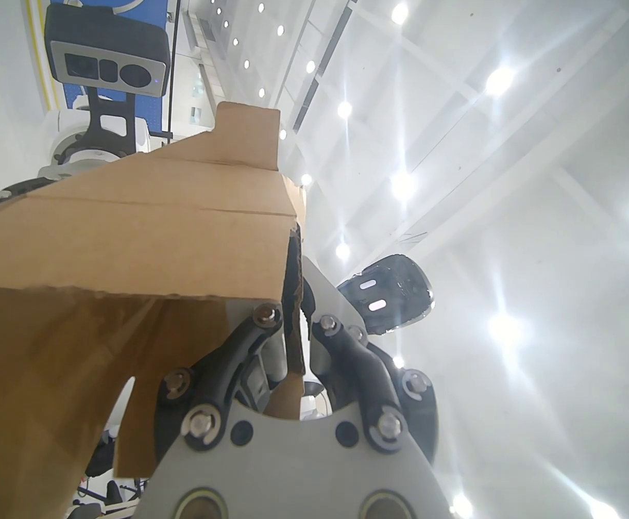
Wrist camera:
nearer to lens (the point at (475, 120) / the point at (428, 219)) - The point at (475, 120).
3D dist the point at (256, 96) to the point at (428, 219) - 492 cm.
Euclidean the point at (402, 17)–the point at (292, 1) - 238 cm.
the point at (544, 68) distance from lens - 311 cm.
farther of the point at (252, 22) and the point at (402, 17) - The point at (252, 22).
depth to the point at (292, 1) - 458 cm.
